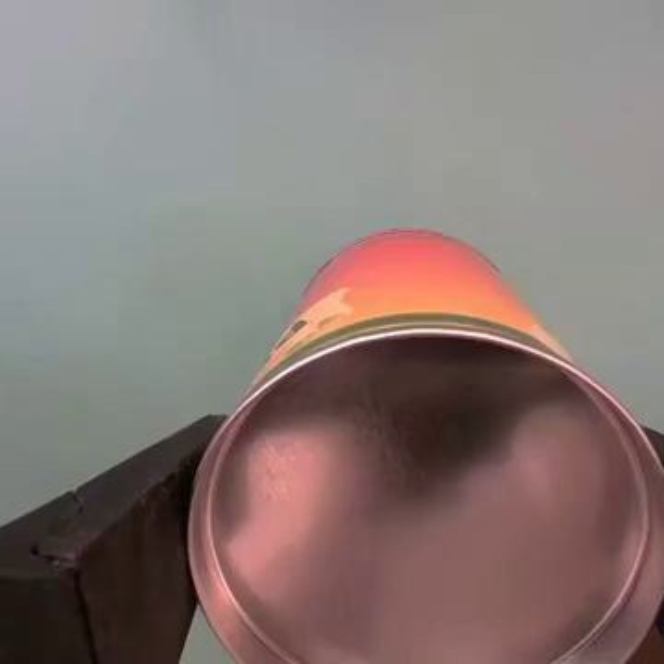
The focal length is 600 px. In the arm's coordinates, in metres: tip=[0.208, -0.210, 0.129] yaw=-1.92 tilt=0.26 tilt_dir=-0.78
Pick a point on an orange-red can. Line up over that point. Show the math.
Orange-red can: at (430, 443)
Where the gripper would land: (414, 442)
Offset right in the picture ≈ 0.000 m
Offset up in the picture ≈ 0.004 m
Picture right, in the arm's axes = (cos(yaw), sin(yaw)) = (cos(-1.92), sin(-1.92)) = (-0.342, -0.940)
Picture up, in the arm's axes = (-sin(yaw), cos(yaw)) = (0.940, -0.342)
Move = offset right · picture right + offset up · picture up = 0.000 · (-0.342, -0.940) + 0.004 · (0.940, -0.342) = (0.004, -0.001) m
Goal = tip + move = (0.208, -0.210) + (0.004, -0.001) = (0.212, -0.211) m
Distance to move = √(0.004² + (-0.001)²) = 0.004 m
Lined up before moving (within 0.02 m)? 0.004 < 0.02, so yes
